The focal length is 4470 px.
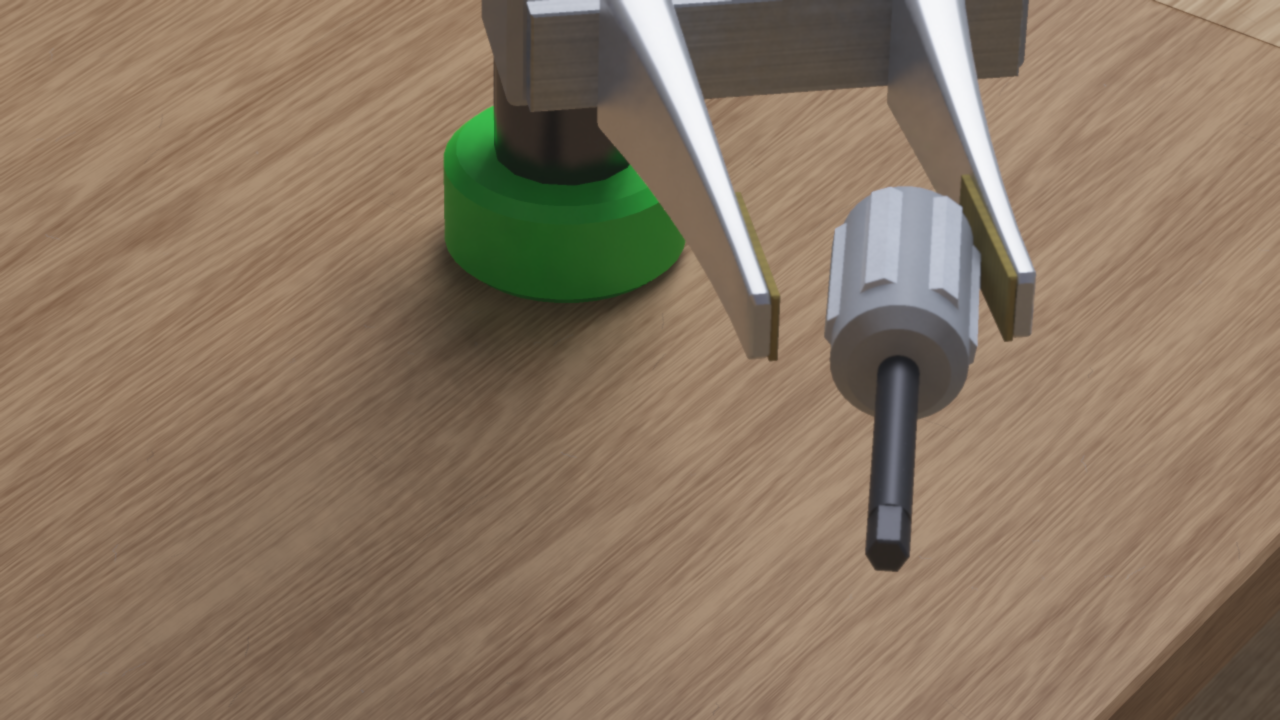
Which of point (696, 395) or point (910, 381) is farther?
point (696, 395)

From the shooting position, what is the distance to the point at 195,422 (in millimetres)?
1310

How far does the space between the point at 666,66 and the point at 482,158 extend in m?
0.532

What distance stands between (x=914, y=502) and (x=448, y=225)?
0.610ft

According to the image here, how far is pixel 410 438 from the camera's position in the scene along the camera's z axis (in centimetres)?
130.5

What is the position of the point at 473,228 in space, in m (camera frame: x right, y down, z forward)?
(-0.051, -0.040, 1.360)

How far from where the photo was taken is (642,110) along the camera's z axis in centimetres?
84.5

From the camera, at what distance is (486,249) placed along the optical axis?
4.460 ft

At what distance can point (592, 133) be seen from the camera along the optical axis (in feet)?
4.419

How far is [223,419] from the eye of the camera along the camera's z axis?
131.2 cm

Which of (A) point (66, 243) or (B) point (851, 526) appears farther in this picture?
(A) point (66, 243)

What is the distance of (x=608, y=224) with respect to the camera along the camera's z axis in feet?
4.420

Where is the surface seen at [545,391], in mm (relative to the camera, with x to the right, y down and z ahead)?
(-28, 9, 1326)

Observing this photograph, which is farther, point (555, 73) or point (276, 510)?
point (276, 510)

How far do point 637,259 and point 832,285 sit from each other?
0.569 metres

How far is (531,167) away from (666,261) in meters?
0.053

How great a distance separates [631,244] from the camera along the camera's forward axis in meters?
1.356
